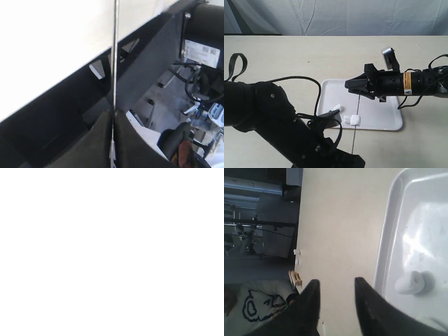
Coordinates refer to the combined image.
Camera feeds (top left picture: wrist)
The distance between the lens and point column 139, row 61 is 0.318 metres.
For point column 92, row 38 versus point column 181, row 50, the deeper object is point column 181, row 50.
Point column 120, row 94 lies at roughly 0.374 metres from the camera.
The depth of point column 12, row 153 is 0.293 metres.
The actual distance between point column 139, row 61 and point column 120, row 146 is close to 0.255 metres.
